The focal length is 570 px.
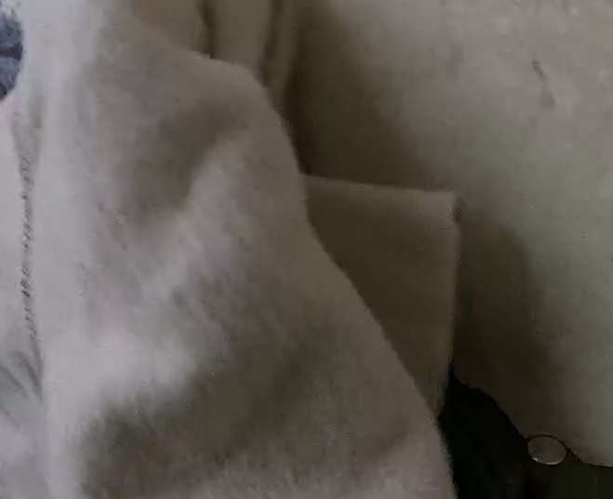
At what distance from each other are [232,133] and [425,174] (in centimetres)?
3.1

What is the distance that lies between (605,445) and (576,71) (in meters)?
0.06

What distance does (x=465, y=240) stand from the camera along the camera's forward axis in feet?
0.27

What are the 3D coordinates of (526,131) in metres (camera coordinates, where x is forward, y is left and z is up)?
(0.070, -0.029, 0.014)

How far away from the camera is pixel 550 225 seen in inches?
2.87

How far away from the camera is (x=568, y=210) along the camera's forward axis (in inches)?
2.77

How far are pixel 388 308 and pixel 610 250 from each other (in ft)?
0.11

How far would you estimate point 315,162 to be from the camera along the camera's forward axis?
0.306ft

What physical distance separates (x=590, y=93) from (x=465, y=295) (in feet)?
0.11

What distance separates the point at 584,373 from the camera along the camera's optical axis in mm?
76

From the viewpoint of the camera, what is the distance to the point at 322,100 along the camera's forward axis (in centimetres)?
8.8

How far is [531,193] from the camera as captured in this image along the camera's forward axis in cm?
7.3

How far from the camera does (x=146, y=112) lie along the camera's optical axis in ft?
0.21

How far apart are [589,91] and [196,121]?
0.163 ft

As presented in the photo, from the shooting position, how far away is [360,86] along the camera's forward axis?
83mm

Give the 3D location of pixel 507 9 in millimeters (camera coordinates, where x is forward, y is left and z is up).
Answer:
(66, -27, 29)

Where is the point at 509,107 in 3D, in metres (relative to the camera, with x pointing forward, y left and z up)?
(0.071, -0.027, 0.017)
